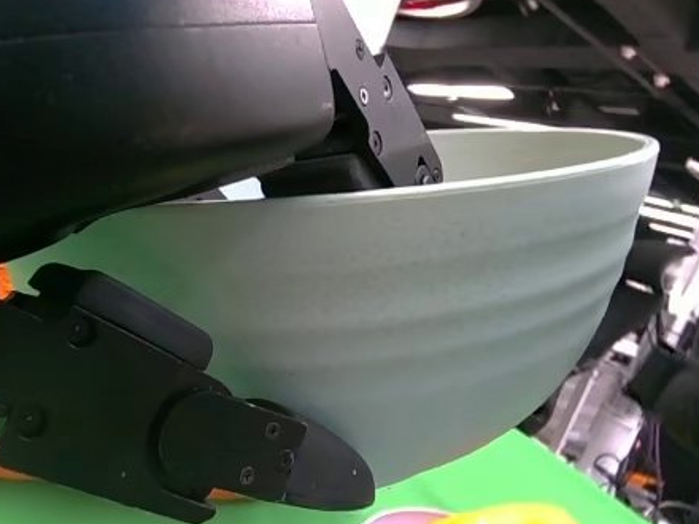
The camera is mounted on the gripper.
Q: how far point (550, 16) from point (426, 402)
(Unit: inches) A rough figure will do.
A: Roughly 235 in
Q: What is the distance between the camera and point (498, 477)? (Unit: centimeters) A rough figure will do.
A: Roughly 63 cm
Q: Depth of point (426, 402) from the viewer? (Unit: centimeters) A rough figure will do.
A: Roughly 15 cm
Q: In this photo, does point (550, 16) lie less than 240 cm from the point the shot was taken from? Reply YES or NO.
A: NO
